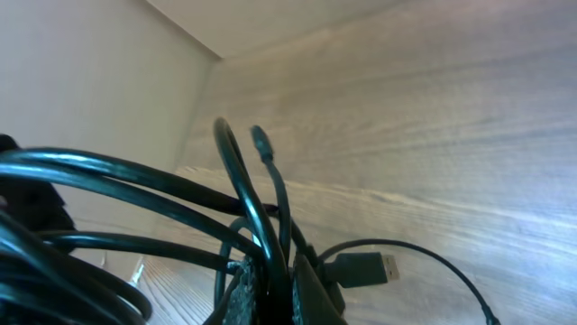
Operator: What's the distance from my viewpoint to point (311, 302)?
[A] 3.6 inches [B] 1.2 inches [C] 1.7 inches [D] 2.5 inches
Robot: D
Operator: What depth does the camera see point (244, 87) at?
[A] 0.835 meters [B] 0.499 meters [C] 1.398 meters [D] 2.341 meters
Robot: A
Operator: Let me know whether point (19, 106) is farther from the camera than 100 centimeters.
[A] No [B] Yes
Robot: A
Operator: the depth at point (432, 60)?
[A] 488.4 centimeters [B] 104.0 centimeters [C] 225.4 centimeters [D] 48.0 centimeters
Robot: D
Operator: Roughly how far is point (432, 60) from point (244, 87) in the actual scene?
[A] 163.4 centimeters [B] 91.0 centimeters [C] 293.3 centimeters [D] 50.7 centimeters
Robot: D
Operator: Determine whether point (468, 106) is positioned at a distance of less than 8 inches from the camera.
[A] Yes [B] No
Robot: B
